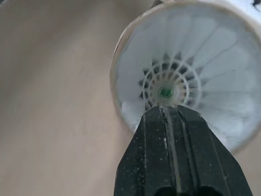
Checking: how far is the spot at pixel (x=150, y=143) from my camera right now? 7 cm, roughly.
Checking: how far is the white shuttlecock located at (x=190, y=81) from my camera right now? 13 cm, roughly.
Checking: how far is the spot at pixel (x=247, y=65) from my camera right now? 11 cm, roughly.
